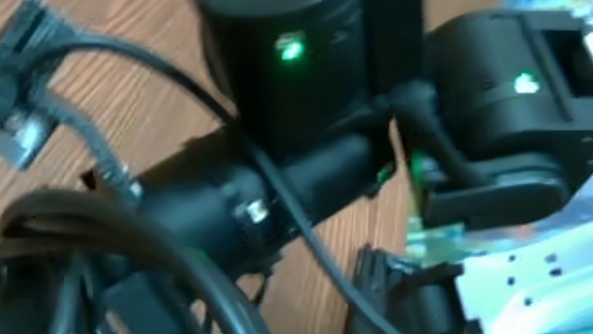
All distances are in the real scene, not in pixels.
The distance separating pixel 470,131 and pixel 233,0 is roughly 10.3 cm.
The camera sees pixel 379,97 at a depth of 21.3 cm.
In camera coordinates, pixel 233,0 has a depth of 17.1 cm.
The z-distance from the camera to pixel 561,234 is 39.4 cm.
From the lens, pixel 393,97 is about 21.3 cm away.
The range from the camera to pixel 318,317 is 56.4 cm.
From where the picture was taken, pixel 368,83 is about 20.6 cm away.
Pixel 470,131 lies at roughly 22.1 cm from the camera.
